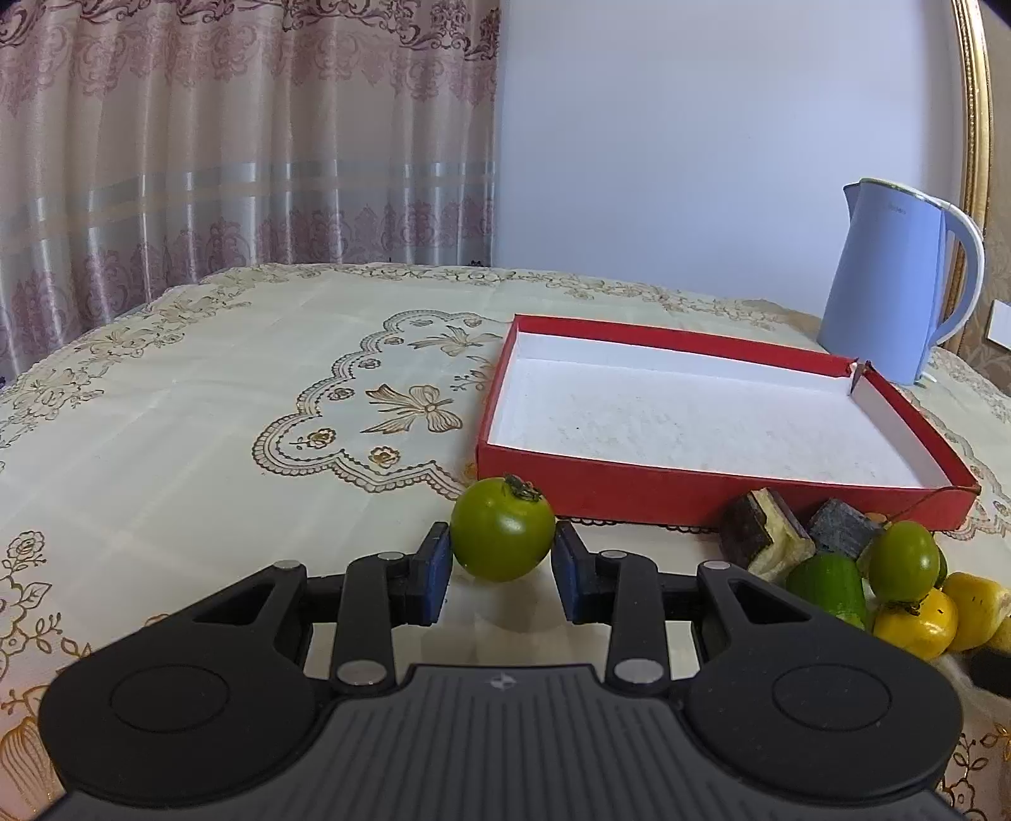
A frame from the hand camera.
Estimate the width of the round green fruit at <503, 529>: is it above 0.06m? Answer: no
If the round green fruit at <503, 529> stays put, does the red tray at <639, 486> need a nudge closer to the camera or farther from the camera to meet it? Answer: closer
